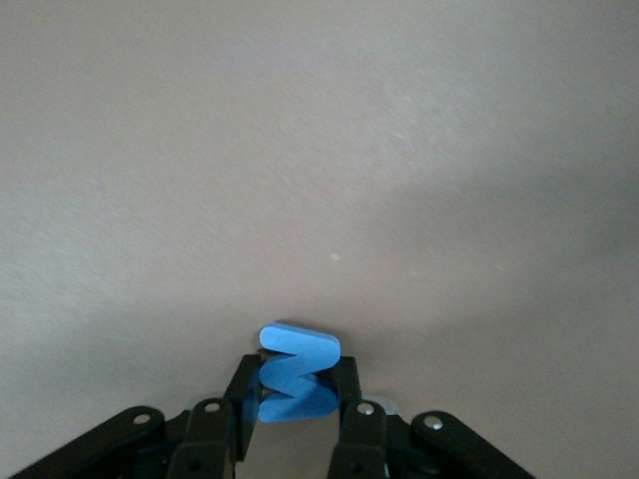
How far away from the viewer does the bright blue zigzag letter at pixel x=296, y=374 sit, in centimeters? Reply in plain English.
The distance from the camera to the bright blue zigzag letter at pixel x=296, y=374 is 15.0 centimeters.
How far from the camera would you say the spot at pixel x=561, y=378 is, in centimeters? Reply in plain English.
Seen from the camera, the spot at pixel x=561, y=378 lies at a depth of 16.1 centimeters.
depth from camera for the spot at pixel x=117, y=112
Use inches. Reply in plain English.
Along the camera's viewing axis, the spot at pixel x=117, y=112 is 6.2 inches out.
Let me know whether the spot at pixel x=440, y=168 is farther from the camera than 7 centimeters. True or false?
True
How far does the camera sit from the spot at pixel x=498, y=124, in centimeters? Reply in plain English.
Along the camera's viewing axis, the spot at pixel x=498, y=124 is 15.9 centimeters out.
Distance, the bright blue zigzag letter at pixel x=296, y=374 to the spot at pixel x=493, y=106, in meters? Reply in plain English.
In the real scene, the bright blue zigzag letter at pixel x=296, y=374 and the spot at pixel x=493, y=106 are separated by 0.135 meters, point to point.
